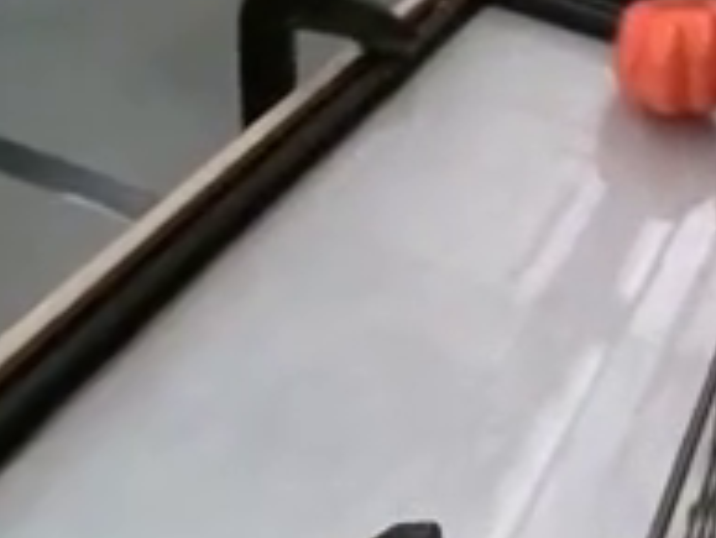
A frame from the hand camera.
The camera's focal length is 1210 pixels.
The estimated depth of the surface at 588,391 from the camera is 527mm.
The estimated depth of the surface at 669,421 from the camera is 513mm.
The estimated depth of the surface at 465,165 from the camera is 654mm.
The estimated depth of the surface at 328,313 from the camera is 565mm.
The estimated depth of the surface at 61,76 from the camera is 2274mm.
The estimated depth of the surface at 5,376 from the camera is 518mm.
